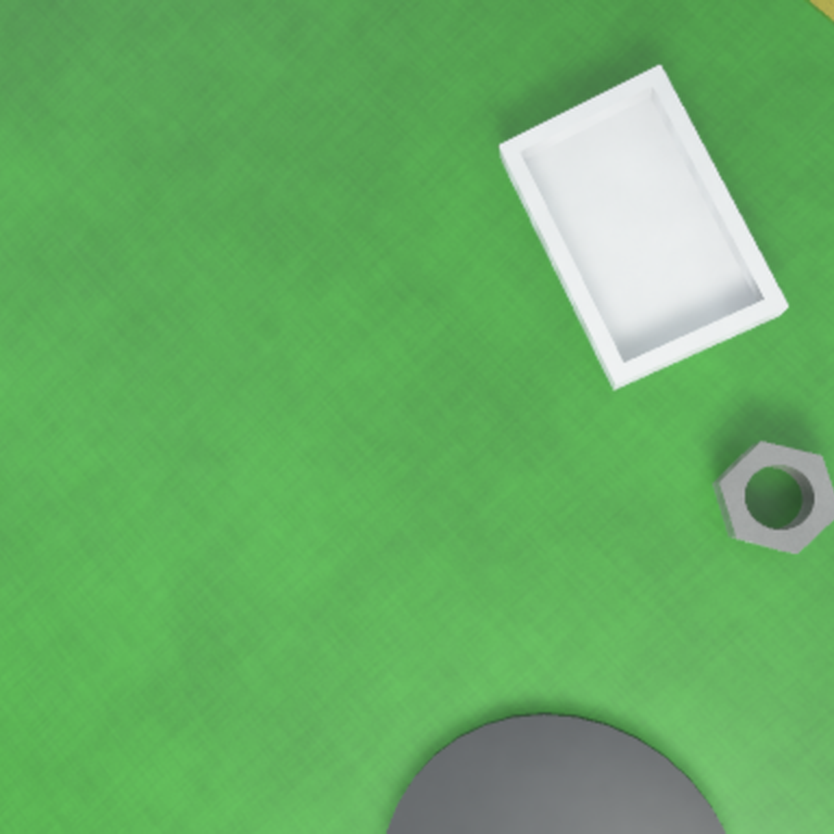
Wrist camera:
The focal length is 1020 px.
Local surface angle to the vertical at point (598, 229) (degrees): 90
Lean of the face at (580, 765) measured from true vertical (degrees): 90
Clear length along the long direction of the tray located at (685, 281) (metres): 0.066
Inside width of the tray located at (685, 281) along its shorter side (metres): 0.039
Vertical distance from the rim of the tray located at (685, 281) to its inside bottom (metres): 0.008
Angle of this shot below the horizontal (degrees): 80
